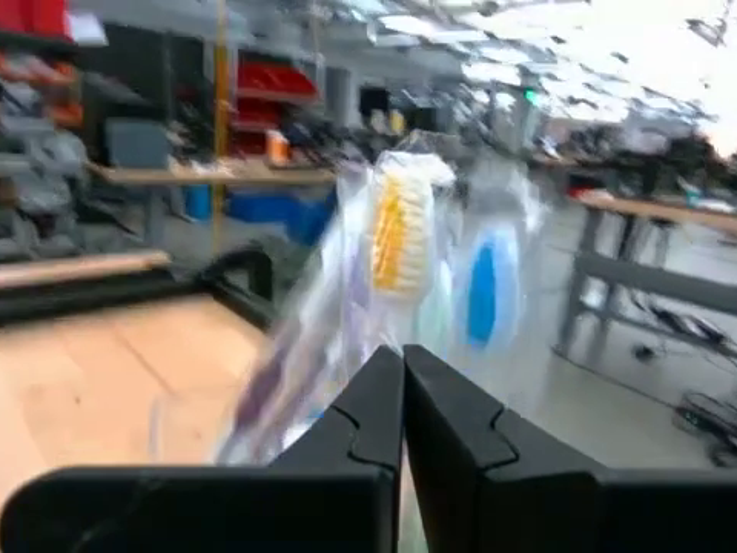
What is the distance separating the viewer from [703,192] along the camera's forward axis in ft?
7.644

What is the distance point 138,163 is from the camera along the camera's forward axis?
1.907 metres

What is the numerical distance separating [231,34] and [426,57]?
5.935 feet

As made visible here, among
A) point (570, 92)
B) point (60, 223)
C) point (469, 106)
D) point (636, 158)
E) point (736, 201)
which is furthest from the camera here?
point (469, 106)

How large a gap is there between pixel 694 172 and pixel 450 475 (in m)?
2.835

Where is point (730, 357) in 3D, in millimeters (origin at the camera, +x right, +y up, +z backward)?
(1644, -367, -2296)

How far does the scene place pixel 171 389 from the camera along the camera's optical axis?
14.39 inches

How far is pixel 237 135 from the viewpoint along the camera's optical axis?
4.288 m

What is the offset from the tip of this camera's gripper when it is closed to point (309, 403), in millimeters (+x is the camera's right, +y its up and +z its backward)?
(-29, -28, -73)

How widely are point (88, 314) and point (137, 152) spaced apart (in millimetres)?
1641

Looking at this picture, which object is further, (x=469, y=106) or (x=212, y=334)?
(x=469, y=106)

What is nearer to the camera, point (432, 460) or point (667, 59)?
point (432, 460)

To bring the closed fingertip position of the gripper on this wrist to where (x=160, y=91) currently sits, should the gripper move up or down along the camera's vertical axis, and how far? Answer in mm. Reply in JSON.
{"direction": "up", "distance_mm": 1538}

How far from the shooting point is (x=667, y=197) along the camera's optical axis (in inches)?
95.60

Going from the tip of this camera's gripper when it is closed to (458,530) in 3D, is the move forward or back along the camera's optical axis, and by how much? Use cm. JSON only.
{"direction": "back", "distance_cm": 4.2}

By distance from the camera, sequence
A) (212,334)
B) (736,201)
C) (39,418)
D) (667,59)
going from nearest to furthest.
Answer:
(39,418)
(212,334)
(736,201)
(667,59)

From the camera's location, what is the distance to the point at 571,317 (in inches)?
100.42

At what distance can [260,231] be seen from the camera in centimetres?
374.2

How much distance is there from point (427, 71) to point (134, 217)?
10.101ft

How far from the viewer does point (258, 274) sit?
1.945 ft

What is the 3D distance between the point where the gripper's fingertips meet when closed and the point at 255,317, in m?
0.398

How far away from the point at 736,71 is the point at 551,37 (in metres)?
1.359

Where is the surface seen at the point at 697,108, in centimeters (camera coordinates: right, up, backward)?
(243.5, 124.5, -373.2)

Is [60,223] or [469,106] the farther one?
[469,106]

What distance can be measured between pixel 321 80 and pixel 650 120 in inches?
113.81

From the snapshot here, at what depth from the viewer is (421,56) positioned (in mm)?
4725

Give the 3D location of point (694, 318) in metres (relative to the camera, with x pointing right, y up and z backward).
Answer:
(1.590, -0.206, -2.459)
